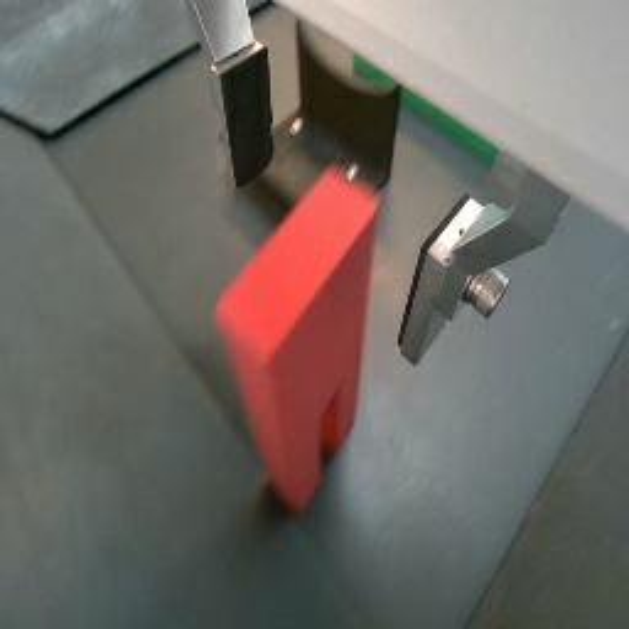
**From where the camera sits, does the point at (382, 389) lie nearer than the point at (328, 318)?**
No.

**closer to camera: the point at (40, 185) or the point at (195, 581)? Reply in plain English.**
Comparing the point at (40, 185) and the point at (195, 581), the smaller distance from the camera belongs to the point at (195, 581).

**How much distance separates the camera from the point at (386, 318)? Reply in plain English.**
The camera sees the point at (386, 318) at a depth of 29.9 cm.

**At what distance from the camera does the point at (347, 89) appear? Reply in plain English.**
Looking through the camera, the point at (347, 89) is about 34.4 cm away.

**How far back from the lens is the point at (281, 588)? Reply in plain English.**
Judging by eye, the point at (281, 588) is 19.2 cm from the camera.

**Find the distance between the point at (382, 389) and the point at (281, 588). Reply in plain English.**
distance from the point at (382, 389) to the point at (281, 588) is roughly 12.3 cm

